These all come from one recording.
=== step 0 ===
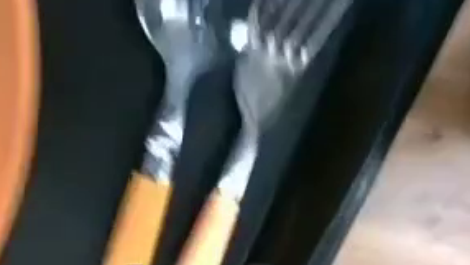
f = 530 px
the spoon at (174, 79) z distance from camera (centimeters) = 17.1
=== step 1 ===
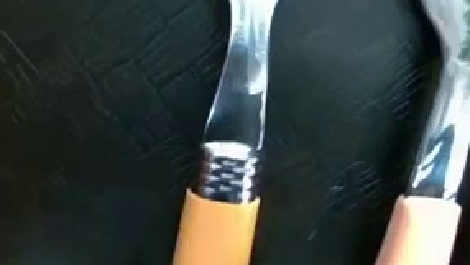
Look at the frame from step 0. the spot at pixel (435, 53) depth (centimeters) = 17.6
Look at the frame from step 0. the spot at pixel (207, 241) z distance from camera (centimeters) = 17.9
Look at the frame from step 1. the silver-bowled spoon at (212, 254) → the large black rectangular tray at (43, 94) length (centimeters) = 4.2
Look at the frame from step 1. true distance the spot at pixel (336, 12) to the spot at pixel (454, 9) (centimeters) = 1.9
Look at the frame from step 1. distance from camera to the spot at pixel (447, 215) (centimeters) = 10.2
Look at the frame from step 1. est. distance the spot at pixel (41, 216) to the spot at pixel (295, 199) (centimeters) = 5.0
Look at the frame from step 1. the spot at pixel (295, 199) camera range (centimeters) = 10.6
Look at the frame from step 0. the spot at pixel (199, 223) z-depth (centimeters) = 18.1
